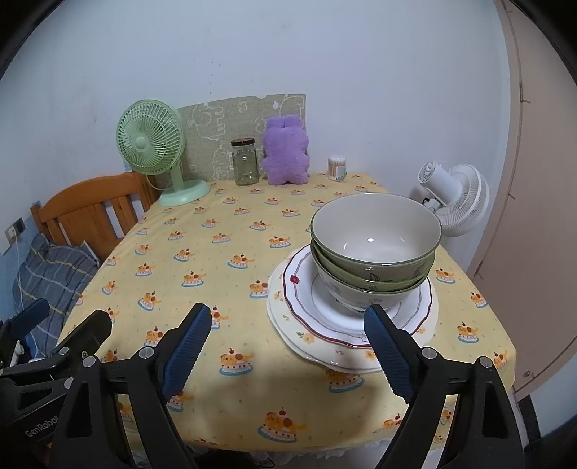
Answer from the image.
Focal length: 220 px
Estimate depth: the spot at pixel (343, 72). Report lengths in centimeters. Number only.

53.5

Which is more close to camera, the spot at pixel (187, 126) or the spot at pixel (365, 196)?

spot at pixel (365, 196)

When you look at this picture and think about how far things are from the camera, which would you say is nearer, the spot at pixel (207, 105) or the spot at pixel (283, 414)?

spot at pixel (283, 414)

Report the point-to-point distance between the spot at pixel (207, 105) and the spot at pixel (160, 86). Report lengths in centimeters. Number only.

19.5

